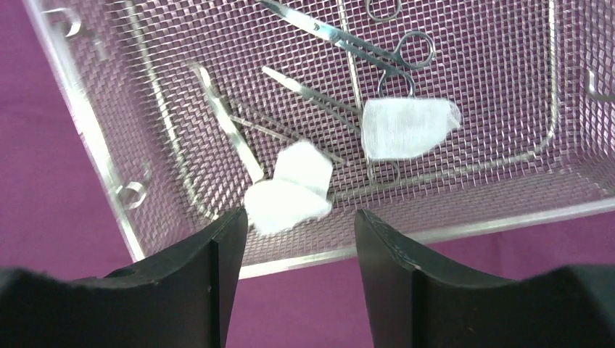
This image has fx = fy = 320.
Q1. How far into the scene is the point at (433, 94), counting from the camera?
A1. That's 24.4 cm.

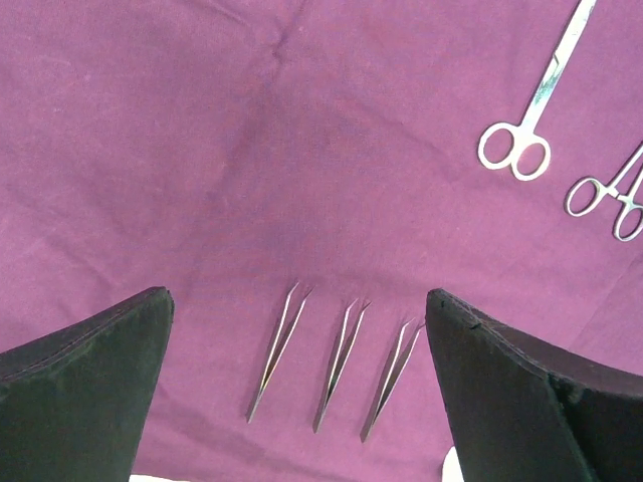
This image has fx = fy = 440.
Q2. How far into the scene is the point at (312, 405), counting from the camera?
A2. That's 31.9 cm.

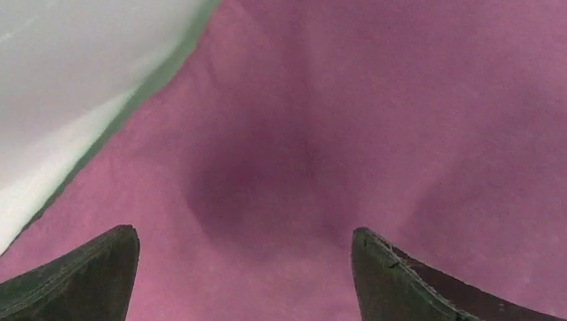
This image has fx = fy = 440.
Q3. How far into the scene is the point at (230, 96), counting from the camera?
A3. That's 17.1 cm.

